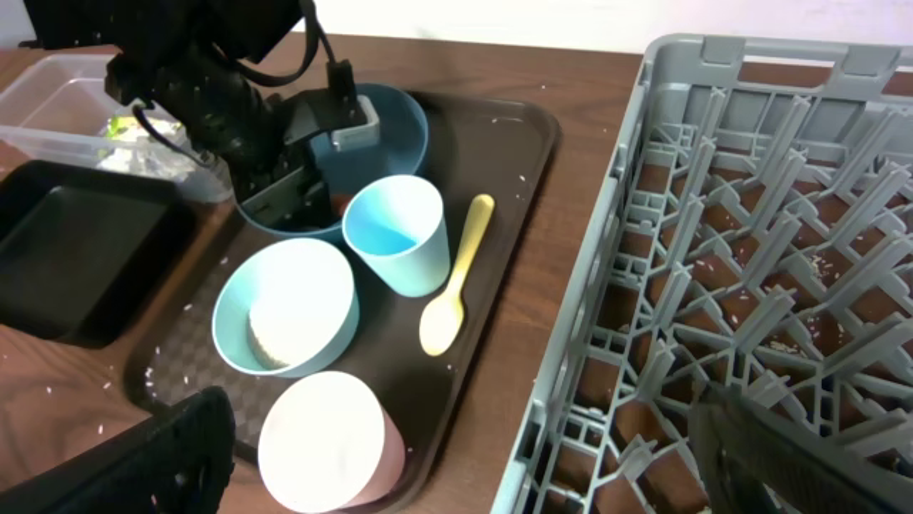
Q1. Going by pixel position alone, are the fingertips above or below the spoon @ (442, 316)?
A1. Below

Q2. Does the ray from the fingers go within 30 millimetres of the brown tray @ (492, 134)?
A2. No

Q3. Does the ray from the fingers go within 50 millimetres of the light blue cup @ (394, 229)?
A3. No

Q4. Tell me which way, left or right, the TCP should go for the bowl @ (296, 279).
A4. Left

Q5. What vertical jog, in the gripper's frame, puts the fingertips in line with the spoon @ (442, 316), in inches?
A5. Down by 5.2 inches

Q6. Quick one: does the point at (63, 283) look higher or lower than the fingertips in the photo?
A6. Higher

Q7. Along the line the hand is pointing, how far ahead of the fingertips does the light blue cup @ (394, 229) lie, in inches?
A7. 11.5 inches

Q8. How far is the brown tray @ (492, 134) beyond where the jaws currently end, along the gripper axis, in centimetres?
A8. 42.7 centimetres

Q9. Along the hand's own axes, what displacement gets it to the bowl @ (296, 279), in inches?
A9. Left by 5.5 inches, down by 4.7 inches, forward by 11.5 inches

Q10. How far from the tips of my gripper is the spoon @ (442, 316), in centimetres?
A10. 28.4 centimetres

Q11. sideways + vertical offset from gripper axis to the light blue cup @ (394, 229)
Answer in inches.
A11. Left by 2.0 inches, down by 2.8 inches

